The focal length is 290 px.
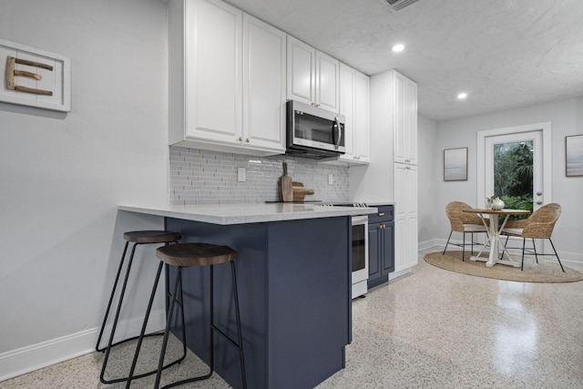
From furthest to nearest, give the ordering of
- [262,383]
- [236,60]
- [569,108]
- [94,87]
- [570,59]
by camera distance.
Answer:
[569,108] → [570,59] → [236,60] → [94,87] → [262,383]

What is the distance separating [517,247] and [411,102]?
3312 millimetres

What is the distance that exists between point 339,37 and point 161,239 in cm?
239

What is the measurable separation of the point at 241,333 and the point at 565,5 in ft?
10.9

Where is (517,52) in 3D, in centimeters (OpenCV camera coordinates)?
(234, -147, 302)

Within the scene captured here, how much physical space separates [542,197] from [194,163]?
5.36 meters

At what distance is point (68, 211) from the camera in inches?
74.2

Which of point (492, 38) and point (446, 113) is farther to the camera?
point (446, 113)

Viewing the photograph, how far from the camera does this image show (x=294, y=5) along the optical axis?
2.32 meters

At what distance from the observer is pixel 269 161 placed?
9.89ft

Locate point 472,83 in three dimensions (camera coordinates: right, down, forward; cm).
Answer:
(240, -147, 388)

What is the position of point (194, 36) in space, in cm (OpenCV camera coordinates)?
(-70, -114, 212)

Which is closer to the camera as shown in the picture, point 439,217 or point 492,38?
point 492,38

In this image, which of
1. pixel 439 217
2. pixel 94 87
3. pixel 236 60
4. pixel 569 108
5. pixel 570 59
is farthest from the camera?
pixel 439 217

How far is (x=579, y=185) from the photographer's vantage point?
14.4 ft

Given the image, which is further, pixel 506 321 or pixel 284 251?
pixel 506 321

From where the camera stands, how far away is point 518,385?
1564 mm

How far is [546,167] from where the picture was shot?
4.66 metres

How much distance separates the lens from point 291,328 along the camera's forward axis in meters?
1.40

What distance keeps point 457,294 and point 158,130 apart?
10.6ft

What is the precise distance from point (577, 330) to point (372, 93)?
2.97 meters

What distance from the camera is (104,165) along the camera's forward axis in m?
2.02

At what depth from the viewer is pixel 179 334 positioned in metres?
2.09
